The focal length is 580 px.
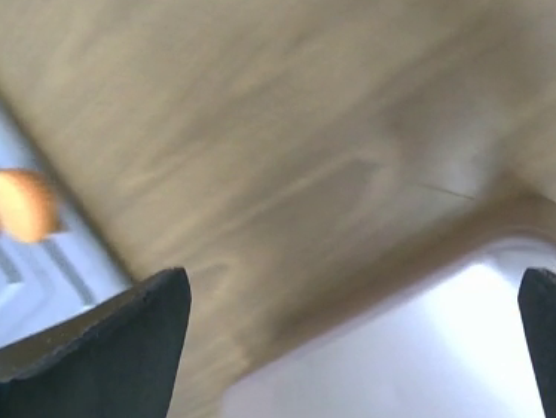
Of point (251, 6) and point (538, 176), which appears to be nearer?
point (538, 176)

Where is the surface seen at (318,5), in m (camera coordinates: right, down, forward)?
(0.020, -0.096, 0.281)

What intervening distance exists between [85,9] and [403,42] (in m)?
0.178

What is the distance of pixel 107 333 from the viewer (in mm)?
110

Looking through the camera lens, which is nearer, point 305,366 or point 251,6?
point 305,366

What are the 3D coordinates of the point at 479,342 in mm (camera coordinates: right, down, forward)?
(79, 52, 217)

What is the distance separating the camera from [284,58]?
293 millimetres

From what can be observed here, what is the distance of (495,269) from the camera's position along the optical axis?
0.697 ft

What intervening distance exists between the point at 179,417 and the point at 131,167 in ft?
0.509

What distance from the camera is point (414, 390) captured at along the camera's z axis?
229 mm

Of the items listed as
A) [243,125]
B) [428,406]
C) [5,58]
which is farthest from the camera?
[5,58]

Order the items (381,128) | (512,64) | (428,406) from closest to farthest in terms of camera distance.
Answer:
(428,406) < (512,64) < (381,128)

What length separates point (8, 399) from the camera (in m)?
0.079

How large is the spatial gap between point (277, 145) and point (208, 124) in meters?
0.041

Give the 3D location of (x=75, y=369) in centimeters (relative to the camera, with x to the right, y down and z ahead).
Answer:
(-3.2, 2.5, 9.5)

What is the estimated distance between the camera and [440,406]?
227mm

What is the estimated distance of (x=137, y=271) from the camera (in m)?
0.355

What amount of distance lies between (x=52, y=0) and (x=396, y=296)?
0.828 ft

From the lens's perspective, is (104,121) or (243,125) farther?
(104,121)

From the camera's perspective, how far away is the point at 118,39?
1.086 ft

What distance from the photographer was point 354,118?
11.15 inches

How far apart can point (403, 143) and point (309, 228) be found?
6.6cm

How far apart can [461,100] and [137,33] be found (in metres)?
0.175
